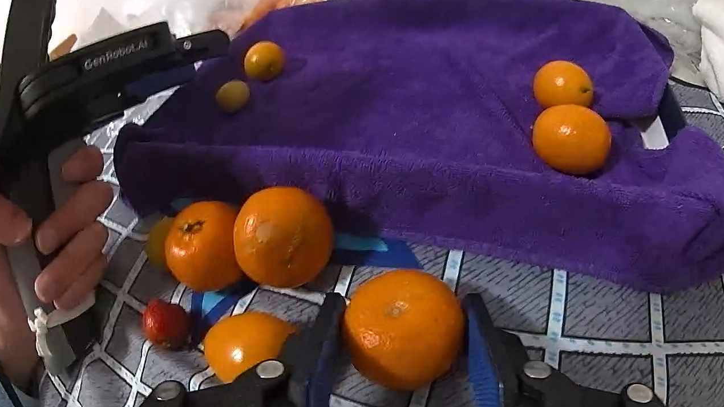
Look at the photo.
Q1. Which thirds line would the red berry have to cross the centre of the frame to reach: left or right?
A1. Right.

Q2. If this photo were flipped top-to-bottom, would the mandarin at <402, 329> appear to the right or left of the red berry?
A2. Right.

